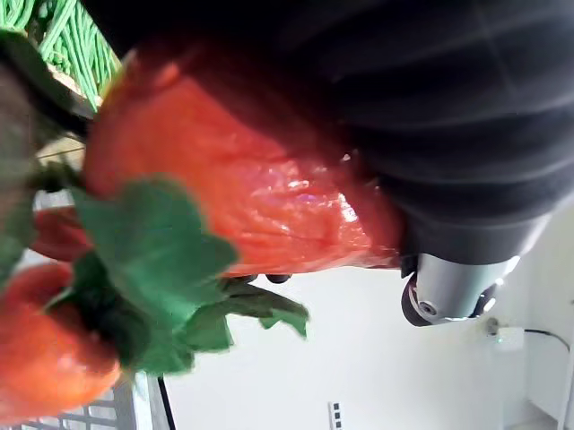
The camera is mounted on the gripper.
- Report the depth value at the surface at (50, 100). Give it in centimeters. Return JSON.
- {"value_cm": 7}
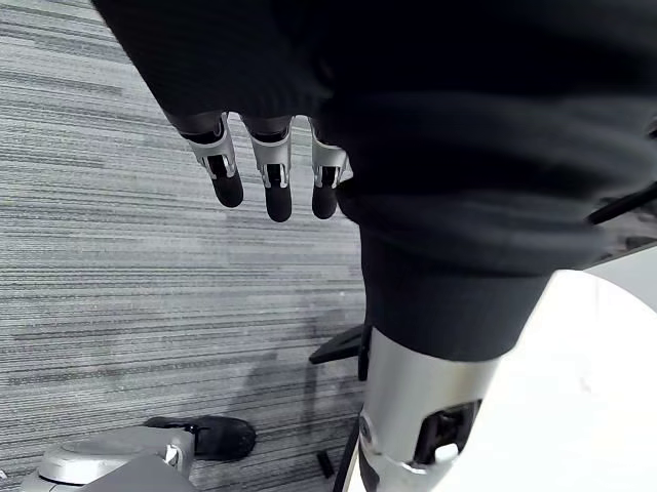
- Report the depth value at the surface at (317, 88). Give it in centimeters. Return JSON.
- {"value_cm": 6}
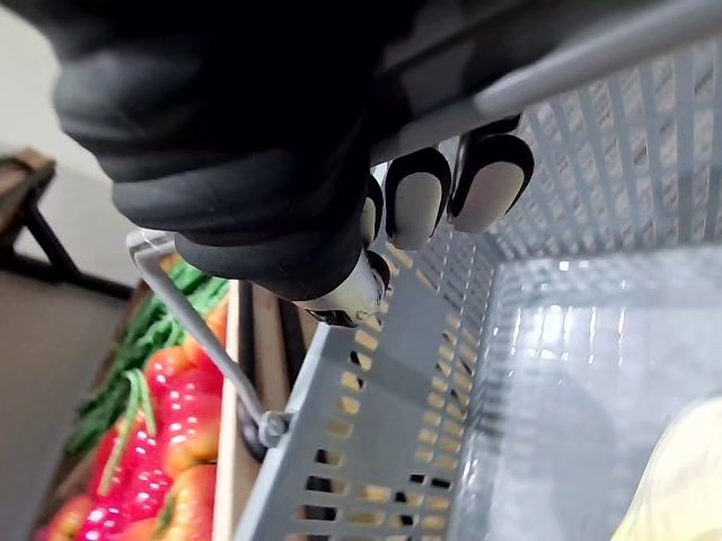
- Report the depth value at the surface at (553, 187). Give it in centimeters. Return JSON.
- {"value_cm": 25}
